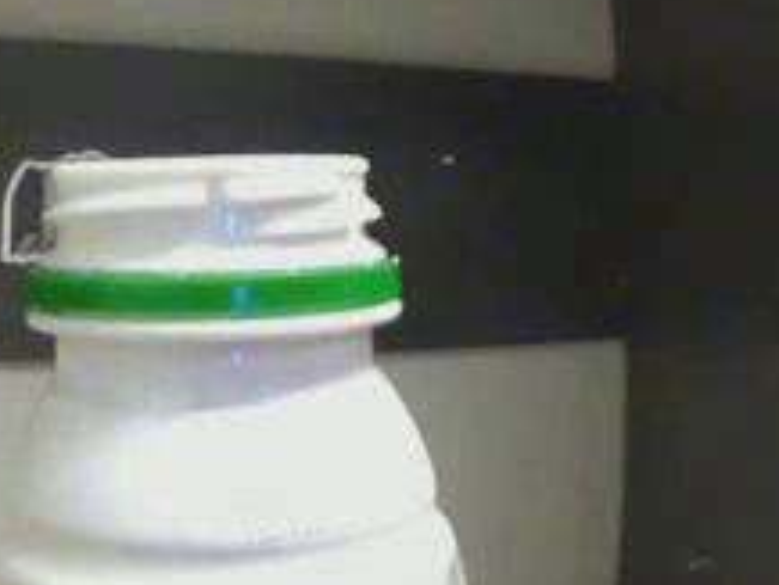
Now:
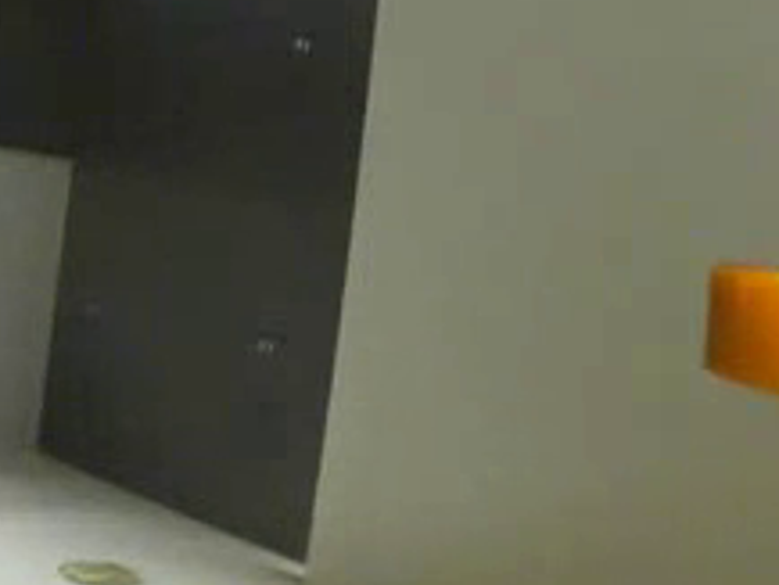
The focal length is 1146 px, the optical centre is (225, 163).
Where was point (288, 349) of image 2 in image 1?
out of view
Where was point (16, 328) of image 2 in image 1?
out of view
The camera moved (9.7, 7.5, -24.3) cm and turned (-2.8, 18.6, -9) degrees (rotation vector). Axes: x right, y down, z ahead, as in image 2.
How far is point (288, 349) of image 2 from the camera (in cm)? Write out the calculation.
Match in image 1: out of view, so can't triangulate
Depth ≈ 53.1 cm
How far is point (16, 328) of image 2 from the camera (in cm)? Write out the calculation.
Match in image 1: out of view, so can't triangulate
Depth ≈ 70.0 cm
